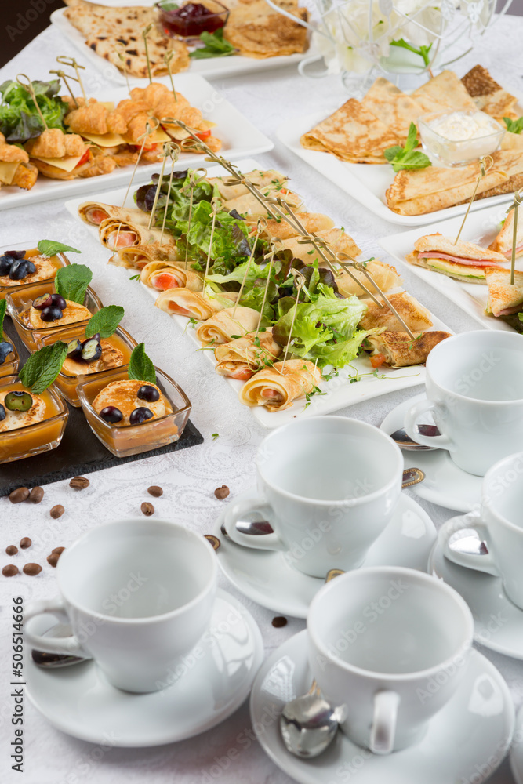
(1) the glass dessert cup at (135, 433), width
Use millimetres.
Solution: 72
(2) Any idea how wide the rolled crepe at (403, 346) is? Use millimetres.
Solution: 29
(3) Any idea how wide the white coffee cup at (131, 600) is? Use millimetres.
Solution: 93
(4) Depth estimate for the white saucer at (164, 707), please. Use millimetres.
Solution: 667
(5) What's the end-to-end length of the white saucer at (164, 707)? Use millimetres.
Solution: 130
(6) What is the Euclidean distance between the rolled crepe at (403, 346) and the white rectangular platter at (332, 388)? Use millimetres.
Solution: 72
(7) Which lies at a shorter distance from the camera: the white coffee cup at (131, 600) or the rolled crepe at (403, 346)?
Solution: white coffee cup
